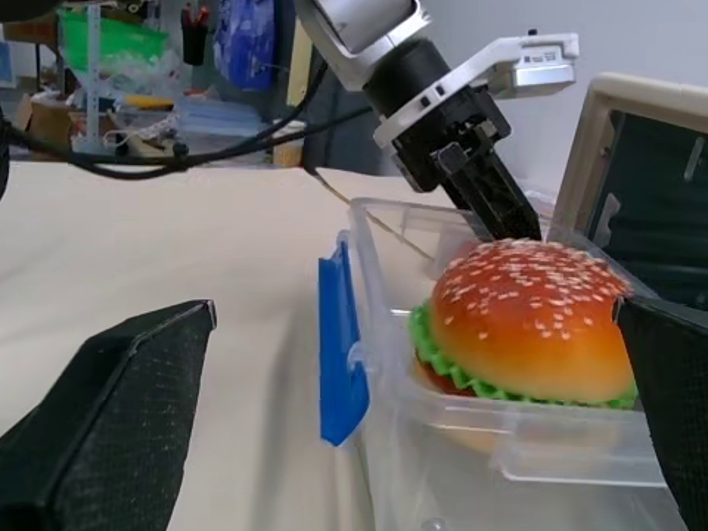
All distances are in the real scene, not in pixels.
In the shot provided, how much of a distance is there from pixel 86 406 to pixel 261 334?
310 mm

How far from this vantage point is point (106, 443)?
6.5 cm

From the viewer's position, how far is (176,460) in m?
0.083

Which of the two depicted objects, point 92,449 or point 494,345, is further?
point 494,345

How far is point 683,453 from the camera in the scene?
0.076 metres

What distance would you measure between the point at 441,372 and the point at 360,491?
0.071 m

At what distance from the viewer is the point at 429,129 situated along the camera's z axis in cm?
31.2

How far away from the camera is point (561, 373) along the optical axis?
0.205 meters

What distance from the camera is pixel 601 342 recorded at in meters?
0.207

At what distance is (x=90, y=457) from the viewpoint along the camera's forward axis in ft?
0.203

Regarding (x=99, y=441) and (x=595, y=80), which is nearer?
(x=99, y=441)

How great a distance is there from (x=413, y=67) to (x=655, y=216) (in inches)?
7.09

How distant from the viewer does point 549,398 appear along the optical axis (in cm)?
20.9

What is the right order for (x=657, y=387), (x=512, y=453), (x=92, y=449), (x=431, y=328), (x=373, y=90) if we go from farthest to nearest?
(x=373, y=90) → (x=431, y=328) → (x=512, y=453) → (x=657, y=387) → (x=92, y=449)

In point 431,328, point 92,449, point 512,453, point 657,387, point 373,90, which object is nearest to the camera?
point 92,449

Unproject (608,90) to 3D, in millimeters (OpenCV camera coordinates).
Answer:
(142, -98, 318)

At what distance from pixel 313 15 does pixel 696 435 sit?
0.963 feet

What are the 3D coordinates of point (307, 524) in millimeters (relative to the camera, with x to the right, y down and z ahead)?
(-19, 106, 236)

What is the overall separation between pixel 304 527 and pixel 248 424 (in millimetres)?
72

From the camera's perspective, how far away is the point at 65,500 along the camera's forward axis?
57 millimetres

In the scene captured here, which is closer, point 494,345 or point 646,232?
point 494,345

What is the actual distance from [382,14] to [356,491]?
9.39 inches

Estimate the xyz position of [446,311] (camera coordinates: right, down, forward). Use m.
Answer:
(0.037, 0.019, 0.232)
